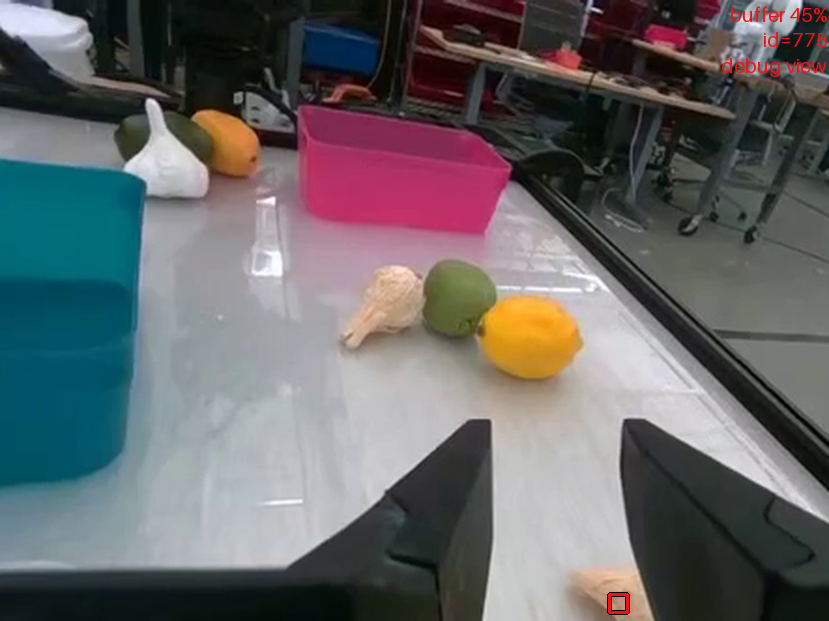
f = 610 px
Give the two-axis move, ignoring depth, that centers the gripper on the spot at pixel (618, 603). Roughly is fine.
Move 36 millimeters right and 125 millimeters down.

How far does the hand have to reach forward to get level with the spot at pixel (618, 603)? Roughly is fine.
Still 91 millimeters.

